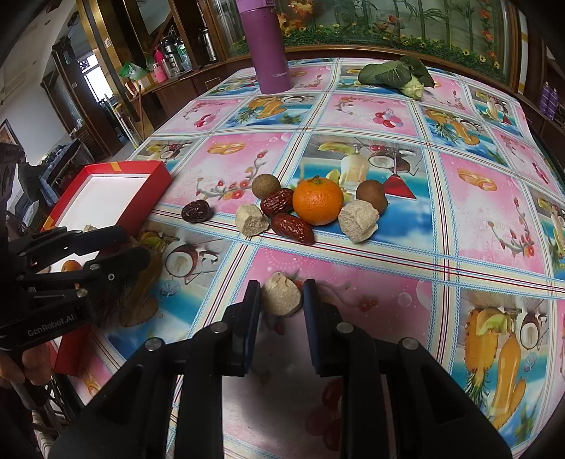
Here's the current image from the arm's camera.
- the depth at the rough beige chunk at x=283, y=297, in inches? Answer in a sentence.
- The range from the camera to the rough beige chunk at x=283, y=297 is 4.6 in.
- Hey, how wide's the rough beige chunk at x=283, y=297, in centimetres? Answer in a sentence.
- The rough beige chunk at x=283, y=297 has a width of 2.4 cm.
